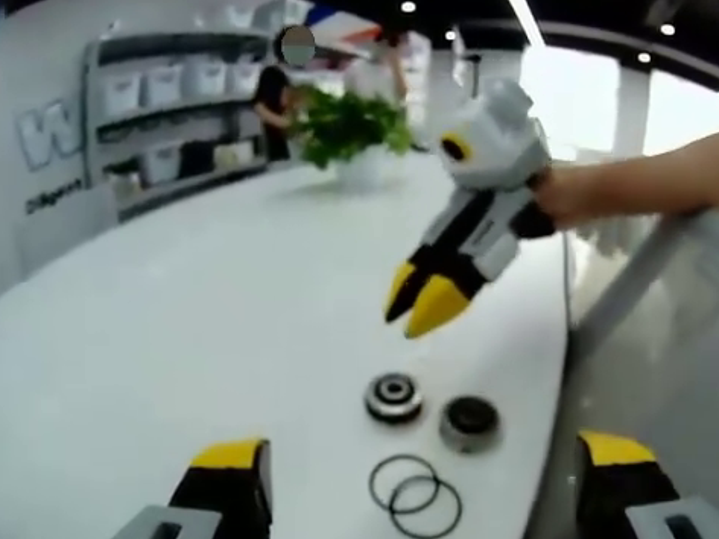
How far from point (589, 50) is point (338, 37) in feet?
11.68

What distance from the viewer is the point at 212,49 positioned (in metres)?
1.96

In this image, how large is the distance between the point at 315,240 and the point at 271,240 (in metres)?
0.09

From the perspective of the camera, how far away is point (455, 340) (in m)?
0.30

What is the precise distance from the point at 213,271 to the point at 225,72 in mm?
2112

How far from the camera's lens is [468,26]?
145.64 inches

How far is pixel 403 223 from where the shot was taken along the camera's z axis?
2.038ft

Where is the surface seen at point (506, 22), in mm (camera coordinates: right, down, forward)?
(1888, -3657, 3276)

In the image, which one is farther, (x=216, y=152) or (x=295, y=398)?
(x=216, y=152)

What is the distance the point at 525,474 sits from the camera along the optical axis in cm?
16.2

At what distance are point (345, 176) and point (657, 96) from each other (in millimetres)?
5029

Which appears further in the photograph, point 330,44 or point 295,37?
point 330,44

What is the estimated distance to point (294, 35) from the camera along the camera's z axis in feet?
7.12

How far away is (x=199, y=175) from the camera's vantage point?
2.06 m

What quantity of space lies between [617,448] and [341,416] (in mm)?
196

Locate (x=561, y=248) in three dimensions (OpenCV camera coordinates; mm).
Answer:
(358, -44, 495)

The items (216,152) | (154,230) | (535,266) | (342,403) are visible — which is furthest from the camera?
(216,152)

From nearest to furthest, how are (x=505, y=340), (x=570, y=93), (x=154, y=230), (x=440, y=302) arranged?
(x=440, y=302)
(x=505, y=340)
(x=154, y=230)
(x=570, y=93)

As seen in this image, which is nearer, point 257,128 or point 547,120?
point 257,128

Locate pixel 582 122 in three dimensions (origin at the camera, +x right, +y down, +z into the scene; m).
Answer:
(3.104, -2.246, 3.499)

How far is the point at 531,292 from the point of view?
1.210ft

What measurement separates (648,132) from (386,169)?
457.0 centimetres

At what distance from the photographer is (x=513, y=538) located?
0.404ft
